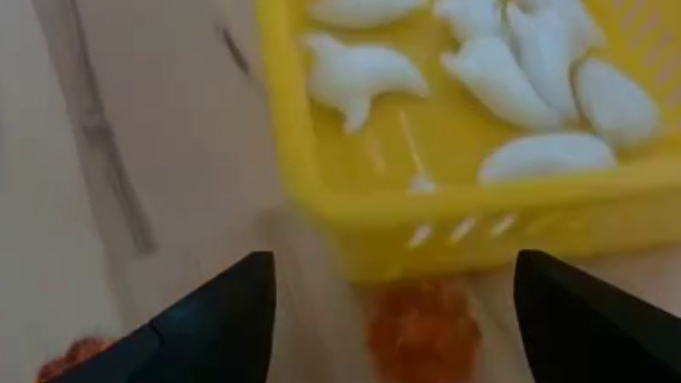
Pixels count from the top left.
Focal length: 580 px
Prompt: Point (18, 334) closer than point (218, 56)?
Response: yes

Prompt: How far does the orange pumpkin near (423, 337) sit from point (9, 54)? Spell it out.
Response: thirteen centimetres

Prompt: In three-dimensional space, how far apart are point (18, 334) and point (59, 50)? Spell it out.
Response: eight centimetres

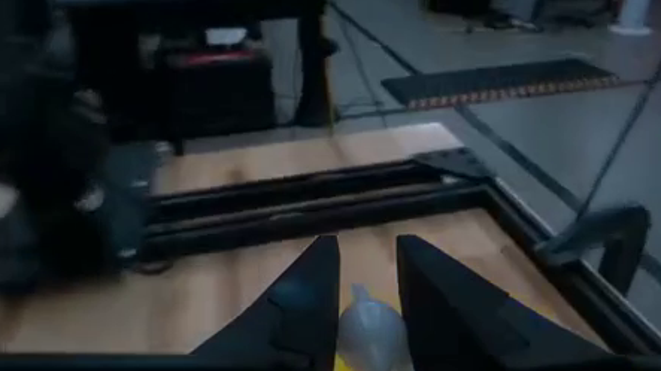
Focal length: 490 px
Prompt: The small white trinket near (369, 327) closer than point (645, 148)?
Response: yes

Prompt: How far does point (645, 148) sit from the small white trinket near (369, 327)? Spell it out.
Response: two hundred fifty centimetres

Prompt: In three-dimensional space, how far apart are point (202, 216) and point (187, 341)? Spell it out.
Response: twelve centimetres

